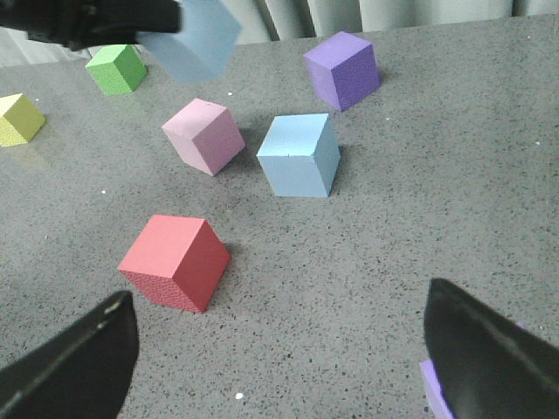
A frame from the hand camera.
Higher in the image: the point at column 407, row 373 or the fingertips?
the fingertips
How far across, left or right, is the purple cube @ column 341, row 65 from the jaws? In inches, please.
right 2.6 inches
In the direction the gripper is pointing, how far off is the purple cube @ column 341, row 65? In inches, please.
~16.1 inches
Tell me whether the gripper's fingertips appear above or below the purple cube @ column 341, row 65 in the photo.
below
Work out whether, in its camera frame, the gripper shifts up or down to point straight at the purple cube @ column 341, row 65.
up
